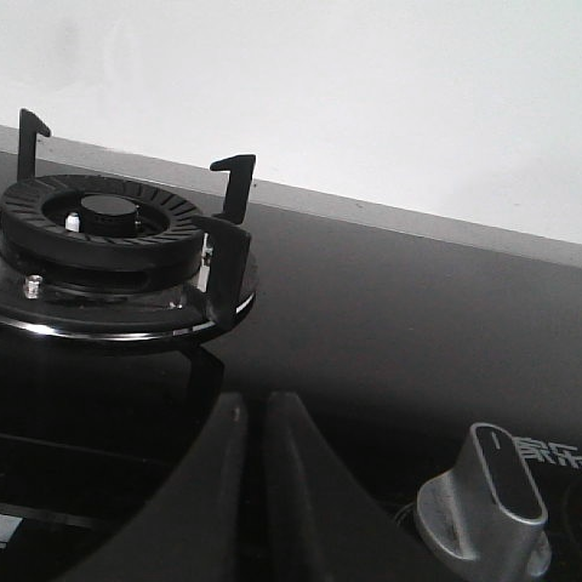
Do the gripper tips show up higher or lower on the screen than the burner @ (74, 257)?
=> lower
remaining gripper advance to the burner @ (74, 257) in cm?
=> 16.8
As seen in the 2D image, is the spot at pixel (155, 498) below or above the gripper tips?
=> below
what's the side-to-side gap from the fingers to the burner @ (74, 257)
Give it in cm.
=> left by 8.4
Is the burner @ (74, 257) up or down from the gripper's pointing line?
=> down
